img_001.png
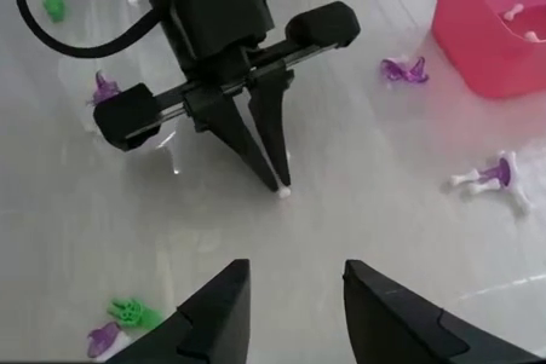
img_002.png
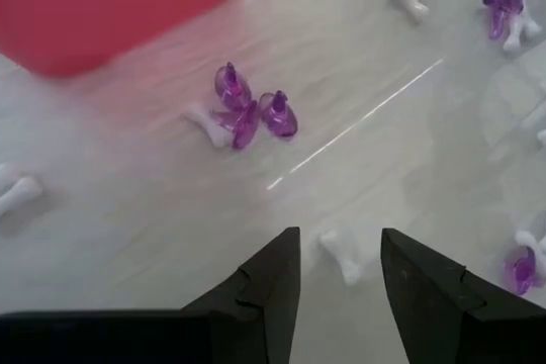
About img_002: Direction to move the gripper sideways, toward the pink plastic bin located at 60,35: left.
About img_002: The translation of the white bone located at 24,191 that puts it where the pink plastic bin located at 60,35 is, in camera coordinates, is 2.0cm right, 5.8cm up and 0.7cm back.
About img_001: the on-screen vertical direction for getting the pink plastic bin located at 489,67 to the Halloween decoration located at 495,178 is down
